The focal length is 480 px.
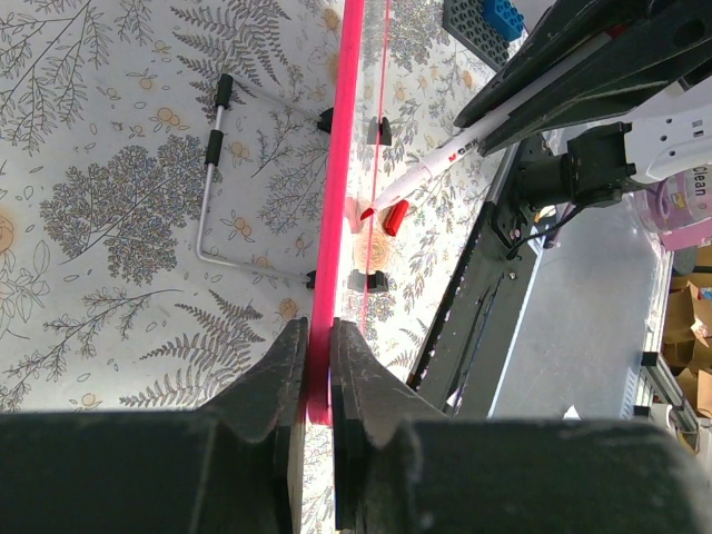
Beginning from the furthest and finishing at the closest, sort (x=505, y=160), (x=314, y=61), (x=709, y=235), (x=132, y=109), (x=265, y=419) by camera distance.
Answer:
(x=709, y=235) → (x=505, y=160) → (x=314, y=61) → (x=132, y=109) → (x=265, y=419)

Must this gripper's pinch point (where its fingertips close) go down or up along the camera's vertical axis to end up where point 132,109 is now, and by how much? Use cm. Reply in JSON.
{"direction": "up", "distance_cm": 13.0}

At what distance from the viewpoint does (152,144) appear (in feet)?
1.09

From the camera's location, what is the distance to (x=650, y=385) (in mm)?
916

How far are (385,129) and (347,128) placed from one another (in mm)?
342

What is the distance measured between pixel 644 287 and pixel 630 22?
88.7cm

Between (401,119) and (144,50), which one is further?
(401,119)

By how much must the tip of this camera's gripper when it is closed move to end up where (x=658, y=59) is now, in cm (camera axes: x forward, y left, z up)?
(1.9, -11.3, 9.1)

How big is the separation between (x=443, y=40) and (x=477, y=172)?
165 millimetres

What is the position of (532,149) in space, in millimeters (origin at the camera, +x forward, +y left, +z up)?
(687, -248, 165)

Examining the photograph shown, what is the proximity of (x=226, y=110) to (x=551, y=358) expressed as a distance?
0.54m

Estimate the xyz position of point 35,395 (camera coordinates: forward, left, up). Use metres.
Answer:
(0.269, 0.189, -0.076)

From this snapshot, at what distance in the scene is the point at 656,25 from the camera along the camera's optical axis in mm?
165

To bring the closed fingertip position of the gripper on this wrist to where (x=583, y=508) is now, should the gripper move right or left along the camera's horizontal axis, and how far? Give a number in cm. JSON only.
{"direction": "right", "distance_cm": 2.4}

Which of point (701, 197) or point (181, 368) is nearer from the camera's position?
point (181, 368)

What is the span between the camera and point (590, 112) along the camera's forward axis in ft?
0.70

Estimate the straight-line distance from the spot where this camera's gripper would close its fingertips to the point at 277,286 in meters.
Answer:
0.25

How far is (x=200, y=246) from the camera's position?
1.140 ft

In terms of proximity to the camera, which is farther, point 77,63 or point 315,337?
point 77,63

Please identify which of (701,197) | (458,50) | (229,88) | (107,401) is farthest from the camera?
(701,197)

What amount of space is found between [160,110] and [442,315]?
1.130 ft

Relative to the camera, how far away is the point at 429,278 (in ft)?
1.71

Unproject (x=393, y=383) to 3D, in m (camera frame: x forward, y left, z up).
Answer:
(0.093, -0.007, -0.022)

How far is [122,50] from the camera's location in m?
0.32

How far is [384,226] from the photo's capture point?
48.2 centimetres

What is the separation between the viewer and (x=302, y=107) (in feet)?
1.40

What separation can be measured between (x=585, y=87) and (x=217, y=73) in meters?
0.29
